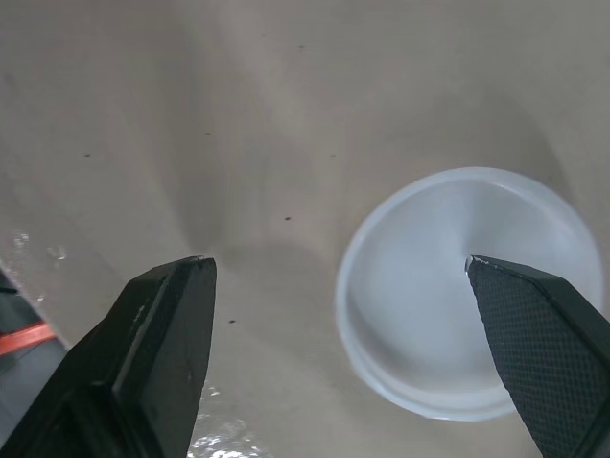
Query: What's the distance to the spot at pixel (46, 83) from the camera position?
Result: 9.4 centimeters
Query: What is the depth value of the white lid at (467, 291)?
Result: 9.9 centimeters
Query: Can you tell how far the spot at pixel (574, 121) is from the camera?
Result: 9.6 centimeters
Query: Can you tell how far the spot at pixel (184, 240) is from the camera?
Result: 10.0 centimeters
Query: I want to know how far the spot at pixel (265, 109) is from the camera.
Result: 9.6 centimeters
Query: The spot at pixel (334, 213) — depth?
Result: 9.9 centimeters
